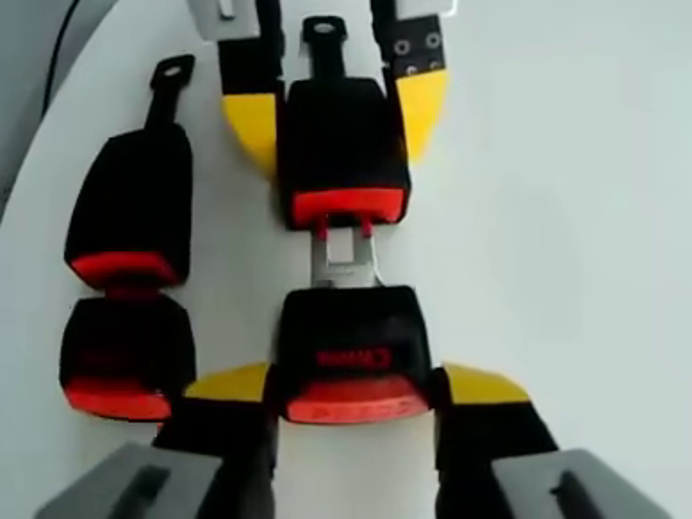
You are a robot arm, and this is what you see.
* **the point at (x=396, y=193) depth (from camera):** 14.1 centimeters
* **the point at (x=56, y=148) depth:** 17.8 centimeters
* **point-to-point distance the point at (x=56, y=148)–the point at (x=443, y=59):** 22.7 centimeters
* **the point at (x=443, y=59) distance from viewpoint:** 12.7 centimeters
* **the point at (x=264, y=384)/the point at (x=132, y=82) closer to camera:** the point at (x=264, y=384)
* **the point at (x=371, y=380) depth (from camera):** 11.2 centimeters
